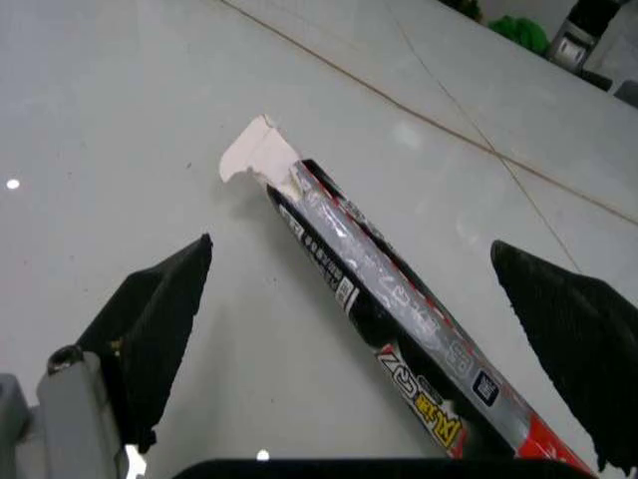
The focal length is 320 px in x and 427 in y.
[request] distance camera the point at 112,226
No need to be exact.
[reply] 14 cm
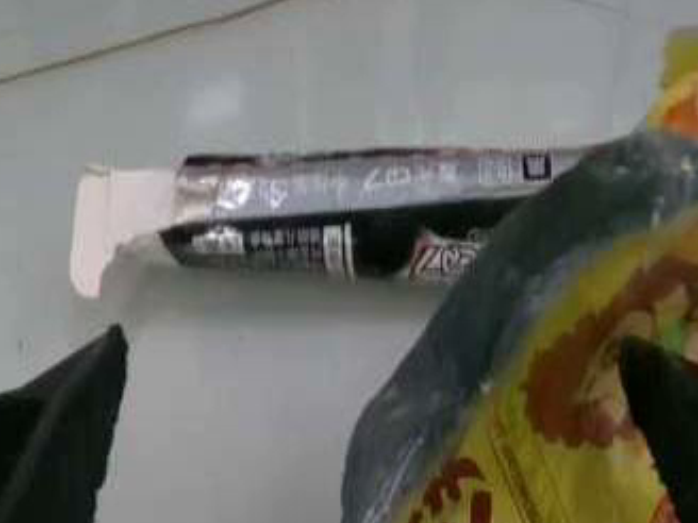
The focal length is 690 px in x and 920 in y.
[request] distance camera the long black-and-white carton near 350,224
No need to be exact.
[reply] 19 cm
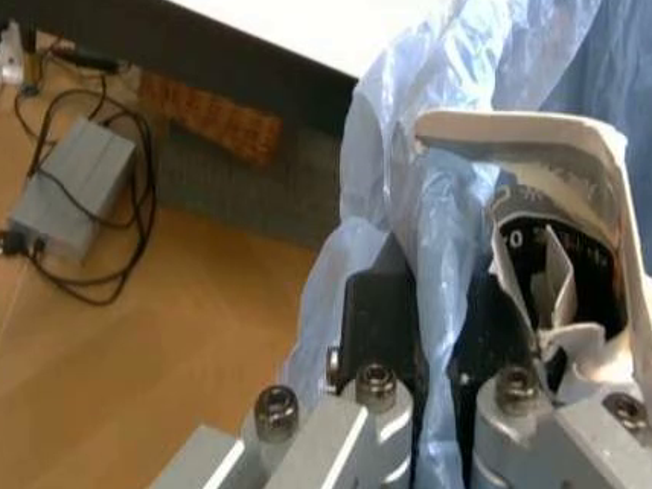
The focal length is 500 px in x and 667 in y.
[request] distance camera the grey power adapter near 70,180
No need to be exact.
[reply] 104 cm
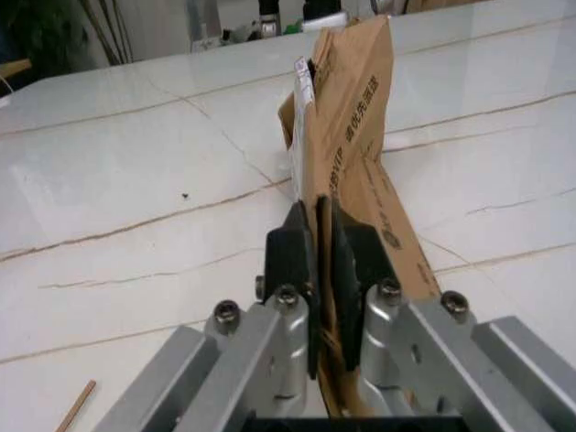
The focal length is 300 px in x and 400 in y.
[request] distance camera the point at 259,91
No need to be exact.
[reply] 45 cm
